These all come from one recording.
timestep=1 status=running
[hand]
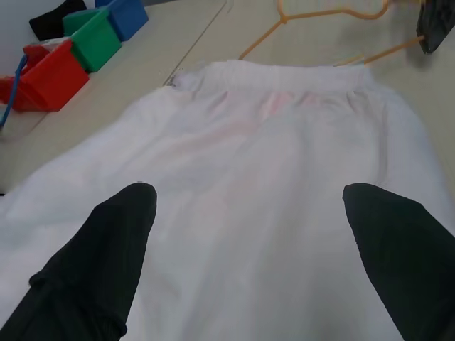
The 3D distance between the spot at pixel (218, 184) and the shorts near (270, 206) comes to 5.1 centimeters.
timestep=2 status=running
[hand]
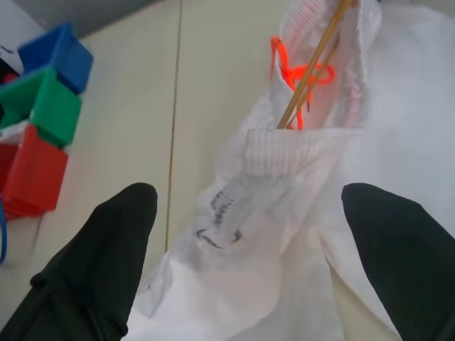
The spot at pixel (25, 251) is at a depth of 40.6 centimeters.
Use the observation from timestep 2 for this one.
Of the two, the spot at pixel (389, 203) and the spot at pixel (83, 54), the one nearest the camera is the spot at pixel (389, 203).
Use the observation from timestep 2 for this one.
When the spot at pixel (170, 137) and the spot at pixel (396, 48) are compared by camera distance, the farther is the spot at pixel (170, 137).
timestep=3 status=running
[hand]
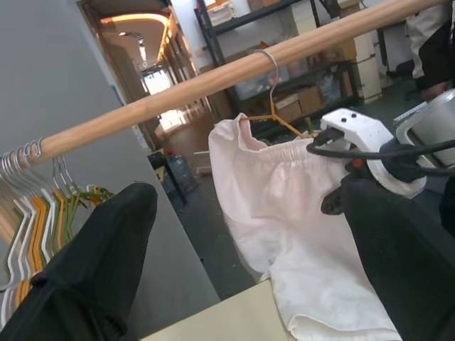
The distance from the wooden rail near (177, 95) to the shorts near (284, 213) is 24.1 centimeters.
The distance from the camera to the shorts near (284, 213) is 43.8 centimeters.
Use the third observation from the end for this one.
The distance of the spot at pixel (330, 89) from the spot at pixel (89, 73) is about 49.3 centimeters.
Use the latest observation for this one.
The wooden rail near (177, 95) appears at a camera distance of 32.7 centimeters.
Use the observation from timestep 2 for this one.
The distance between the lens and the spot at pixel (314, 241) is 22.6 centimeters.
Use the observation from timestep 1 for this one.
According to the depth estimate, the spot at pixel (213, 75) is 34.1 centimeters from the camera.
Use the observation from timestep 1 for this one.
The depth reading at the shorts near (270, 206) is 21.7 centimeters.
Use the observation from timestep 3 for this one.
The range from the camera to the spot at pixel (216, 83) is 33.1 centimeters.
